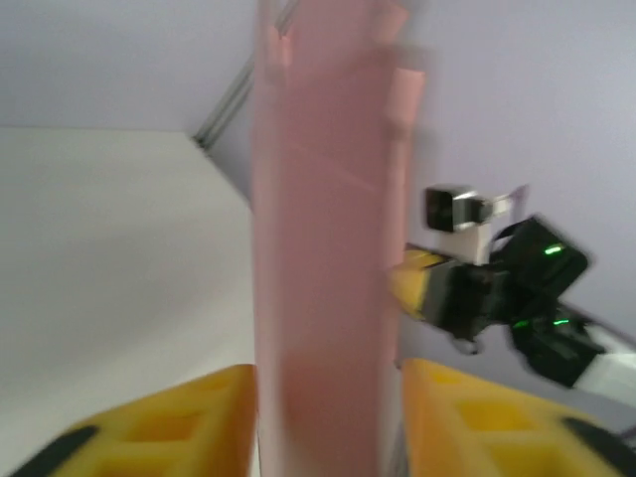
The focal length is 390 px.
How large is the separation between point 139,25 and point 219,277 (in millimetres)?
389

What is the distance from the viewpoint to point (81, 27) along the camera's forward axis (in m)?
0.499

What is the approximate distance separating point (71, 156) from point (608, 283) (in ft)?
3.086

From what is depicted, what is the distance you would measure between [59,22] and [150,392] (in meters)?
0.457

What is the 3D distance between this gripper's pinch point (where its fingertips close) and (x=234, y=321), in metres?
0.503

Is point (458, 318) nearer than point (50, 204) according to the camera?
Yes

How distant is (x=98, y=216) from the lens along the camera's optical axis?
530 millimetres

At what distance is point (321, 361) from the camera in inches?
3.65

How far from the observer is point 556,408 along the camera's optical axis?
6.6cm

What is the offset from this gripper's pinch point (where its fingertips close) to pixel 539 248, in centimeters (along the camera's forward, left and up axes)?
(25.7, -20.1, 2.5)

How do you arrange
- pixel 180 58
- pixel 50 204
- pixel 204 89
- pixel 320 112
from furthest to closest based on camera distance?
pixel 204 89 → pixel 180 58 → pixel 50 204 → pixel 320 112

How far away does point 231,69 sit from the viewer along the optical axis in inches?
31.60

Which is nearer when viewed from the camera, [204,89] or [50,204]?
[50,204]

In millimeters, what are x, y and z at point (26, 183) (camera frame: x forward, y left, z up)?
(484, 363, 69)

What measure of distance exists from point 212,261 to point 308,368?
0.561 m

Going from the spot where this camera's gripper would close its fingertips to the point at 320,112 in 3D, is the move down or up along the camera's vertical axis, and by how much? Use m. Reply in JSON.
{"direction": "up", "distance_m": 0.063}

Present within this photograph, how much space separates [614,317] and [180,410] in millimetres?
890

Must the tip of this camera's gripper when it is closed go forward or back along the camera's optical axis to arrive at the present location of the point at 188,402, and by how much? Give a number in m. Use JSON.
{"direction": "back", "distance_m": 0.021}

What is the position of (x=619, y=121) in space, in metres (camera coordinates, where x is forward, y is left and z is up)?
(0.660, -0.521, 0.200)

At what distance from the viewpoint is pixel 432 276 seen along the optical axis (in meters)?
0.327

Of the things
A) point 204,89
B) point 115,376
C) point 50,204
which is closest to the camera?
point 115,376

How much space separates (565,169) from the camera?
0.703 meters

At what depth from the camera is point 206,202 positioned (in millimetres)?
731

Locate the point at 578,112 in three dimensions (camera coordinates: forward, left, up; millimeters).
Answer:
(677, -463, 221)

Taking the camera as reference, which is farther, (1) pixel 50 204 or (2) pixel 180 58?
(2) pixel 180 58

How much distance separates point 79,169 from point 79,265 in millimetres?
180

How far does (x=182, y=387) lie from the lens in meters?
0.078
